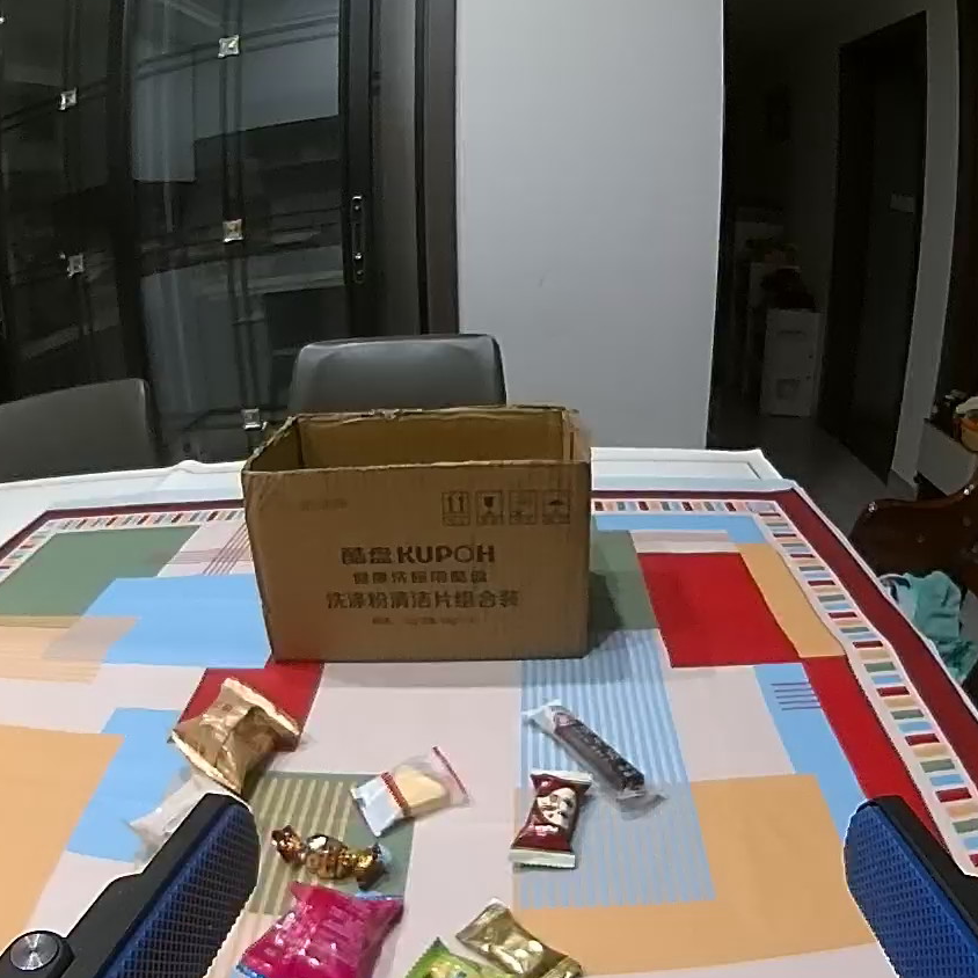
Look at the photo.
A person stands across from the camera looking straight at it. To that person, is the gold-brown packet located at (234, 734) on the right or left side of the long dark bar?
right
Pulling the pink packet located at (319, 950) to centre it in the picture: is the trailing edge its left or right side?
left
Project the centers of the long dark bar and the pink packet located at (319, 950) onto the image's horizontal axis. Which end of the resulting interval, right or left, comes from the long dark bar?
right
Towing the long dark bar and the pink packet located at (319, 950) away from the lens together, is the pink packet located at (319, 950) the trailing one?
yes
